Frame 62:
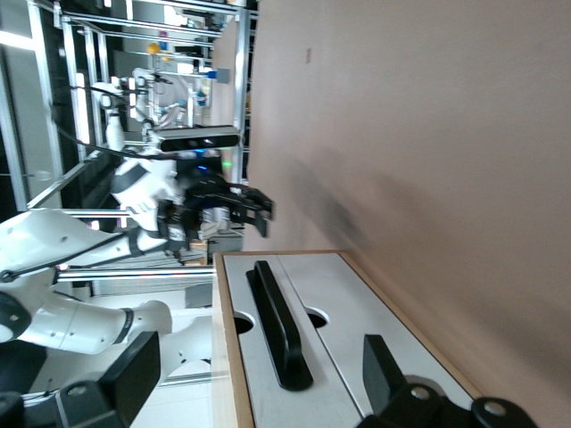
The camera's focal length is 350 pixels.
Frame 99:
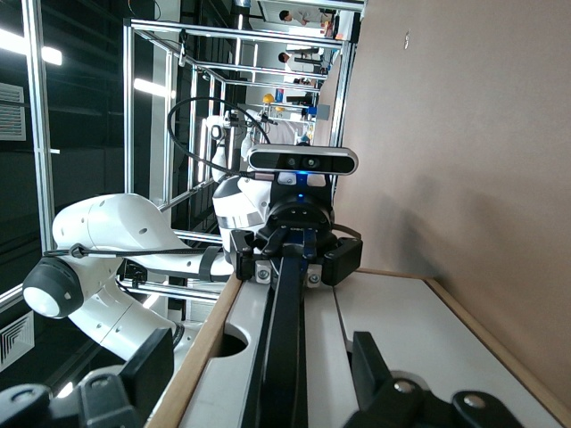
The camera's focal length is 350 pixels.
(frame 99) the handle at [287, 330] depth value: 16.1cm
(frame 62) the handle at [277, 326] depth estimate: 31.7cm
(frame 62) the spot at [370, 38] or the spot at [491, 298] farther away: the spot at [370, 38]
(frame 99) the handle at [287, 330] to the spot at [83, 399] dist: 8.5cm
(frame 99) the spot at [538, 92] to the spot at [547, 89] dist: 0.9cm
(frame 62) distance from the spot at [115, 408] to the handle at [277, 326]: 21.5cm
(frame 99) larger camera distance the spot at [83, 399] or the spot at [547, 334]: the spot at [547, 334]
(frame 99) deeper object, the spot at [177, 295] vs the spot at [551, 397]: the spot at [177, 295]
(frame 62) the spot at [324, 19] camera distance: 62.8cm
